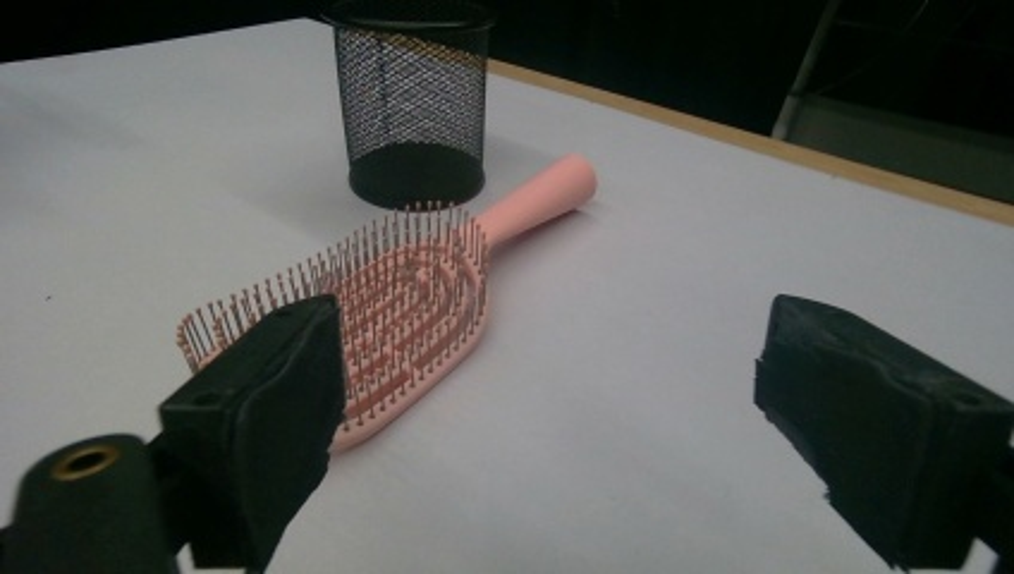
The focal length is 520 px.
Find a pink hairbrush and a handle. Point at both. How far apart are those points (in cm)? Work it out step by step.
Pink hairbrush: pixel (402, 273), depth ≈ 23.6 cm
Handle: pixel (558, 187), depth ≈ 28.2 cm
Offset in the image plane ≈ 8.9 cm
Depth offset = 28.2 - 23.6 = 4.6 cm
Straight-line distance = √(offset in the image plane² + depth offset²) = √(8.9² + 4.6²) = 10.0 cm
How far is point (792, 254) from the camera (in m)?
0.282
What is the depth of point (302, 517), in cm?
15.4
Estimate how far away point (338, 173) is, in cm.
32.6
